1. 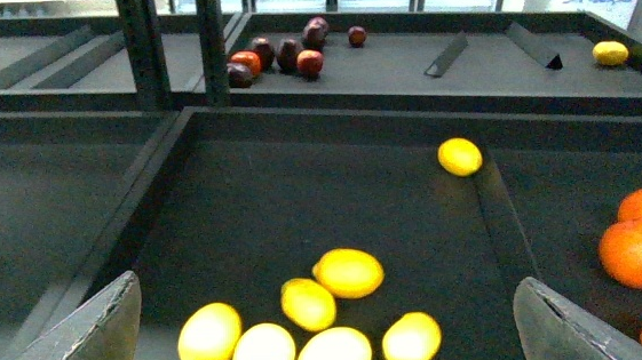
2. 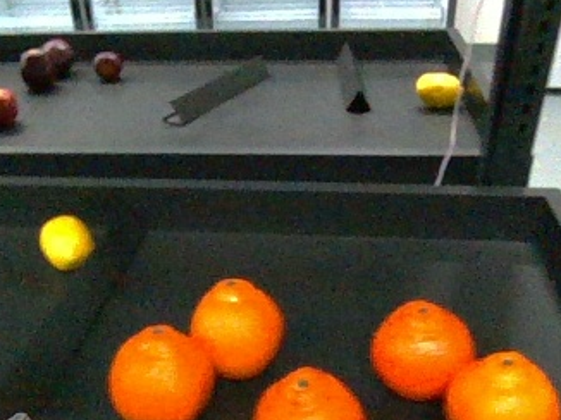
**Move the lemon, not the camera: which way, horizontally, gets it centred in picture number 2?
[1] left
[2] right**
2

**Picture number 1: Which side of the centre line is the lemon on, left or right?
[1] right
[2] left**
1

